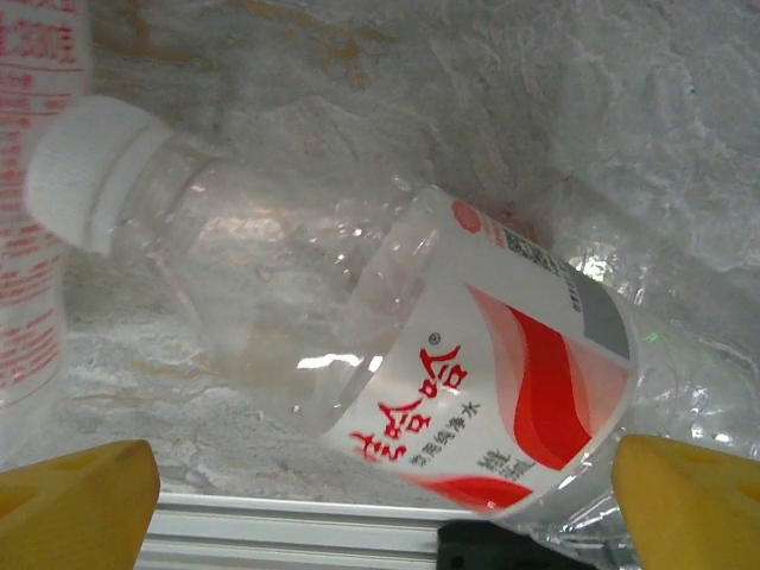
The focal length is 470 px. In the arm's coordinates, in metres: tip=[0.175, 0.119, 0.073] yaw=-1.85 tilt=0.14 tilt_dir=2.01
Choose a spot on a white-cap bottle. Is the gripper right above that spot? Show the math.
White-cap bottle: pixel (391, 356)
Spot straight below the gripper: (387, 455)
Offset right in the picture ≈ 0.002 m
Offset up in the picture ≈ 0.023 m
Picture right, in the arm's axes = (cos(yaw), sin(yaw)) = (cos(-1.85), sin(-1.85)) = (-0.276, -0.961)
Picture up, in the arm's axes = (-sin(yaw), cos(yaw)) = (0.961, -0.276)
Move = offset right × picture right + offset up × picture up = 0.002 × (-0.276, -0.961) + 0.023 × (0.961, -0.276) = (0.022, -0.008) m
Goal = tip + move = (0.175, 0.119) + (0.022, -0.008) = (0.197, 0.111) m
Distance to move = √(0.022² + (-0.008)²) = 0.023 m
Lined up (within 0.02 m)? 0.023 ≥ 0.02, so no
